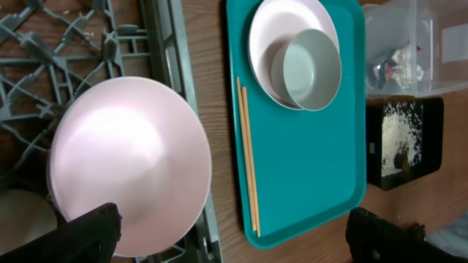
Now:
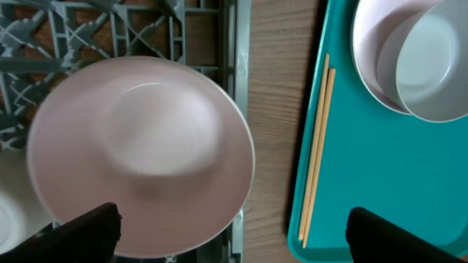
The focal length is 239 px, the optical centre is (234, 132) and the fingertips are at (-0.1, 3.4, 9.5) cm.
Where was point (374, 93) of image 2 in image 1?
[275, 99]
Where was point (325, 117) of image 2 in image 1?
[247, 123]
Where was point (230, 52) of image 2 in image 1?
[175, 82]
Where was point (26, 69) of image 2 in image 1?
out of view
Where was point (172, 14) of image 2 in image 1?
[111, 59]
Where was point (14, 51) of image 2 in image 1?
out of view
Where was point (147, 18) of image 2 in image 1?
[83, 66]
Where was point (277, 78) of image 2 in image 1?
[205, 100]
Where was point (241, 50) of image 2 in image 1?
[187, 77]
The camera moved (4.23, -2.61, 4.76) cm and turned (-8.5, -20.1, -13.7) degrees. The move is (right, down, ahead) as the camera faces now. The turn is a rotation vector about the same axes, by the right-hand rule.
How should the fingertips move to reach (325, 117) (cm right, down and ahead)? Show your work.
In image 1: (247, 123)
Lens distortion: small
Without the rotation = (247, 123) rotated by (8.5, 20.1, 13.7) degrees = (343, 99)
Disparity in x = 343 - 325 = 18 px
Pixels from centre = 343 - 234 = 109 px
Depth = (focal length * move right - pixels from centre * move ahead) / disparity = (239 * 4.23 - 109 * 4.76) / 18 = (1010.97 - 518.84) / 18 = 492.13 / 18 = 27.3 cm
Right of the camera = (x - centre x) * depth / focal length = (325 - 234) * 27.3 / 239 = 10.4 cm
Down from the camera = (y - centre y) * depth / focal length = (117 - 132) * 27.3 / 239 = -1.7 cm
From the fingertips = (right, down, depth) - fingertips = (10.4, -1.7, 27.3) - (-0.1, 3.4, 9.5) = (10.5, -5.1, 17.8) cm
If I closed now, would that point be between the fingertips? no
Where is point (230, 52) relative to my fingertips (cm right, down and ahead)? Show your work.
In image 1: (175, 82)
Lens distortion: small
Without the rotation = (175, 82) rotated by (8.5, 20.1, 13.7) degrees = (277, 42)
Disparity in x = 277 - 230 = 47 px
Pixels from centre = 277 - 234 = 43 px
Depth = (focal length * move right - pixels from centre * move ahead) / disparity = (239 * 4.23 - 43 * 4.76) / 47 = (1010.97 - 204.68) / 47 = 806.29 / 47 = 17.2 cm
Right of the camera = (x - centre x) * depth / focal length = (230 - 234) * 17.2 / 239 = -0.3 cm
Down from the camera = (y - centre y) * depth / focal length = (52 - 132) * 17.2 / 239 = -5.8 cm
From the fingertips = (right, down, depth) - fingertips = (-0.3, -5.8, 17.2) - (-0.1, 3.4, 9.5) = (-0.2, -9.2, 7.7) cm
If I closed now, would that point be between the fingertips? no
